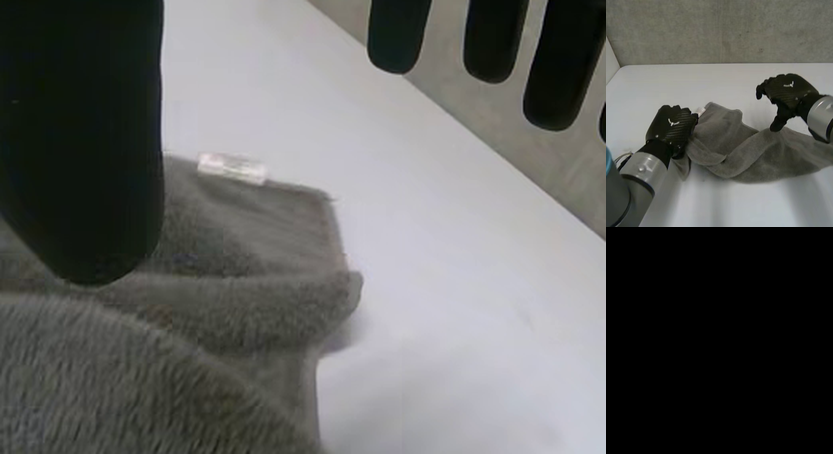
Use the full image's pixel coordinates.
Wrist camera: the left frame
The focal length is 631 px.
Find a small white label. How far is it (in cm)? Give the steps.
Pixel: (230, 164)
Opposite edges: (198, 160), (268, 175)
Size in pixels = sqrt((268 - 198)^2 + (175 - 160)^2) = 72 px
Real size ≈ 5.2 cm
Depth = focal length * real size / size in pixels = 631 * 5.2 / 72 = 45.6 cm
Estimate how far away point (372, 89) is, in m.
0.746
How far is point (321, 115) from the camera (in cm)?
61.6
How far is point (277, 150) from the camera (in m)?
0.518
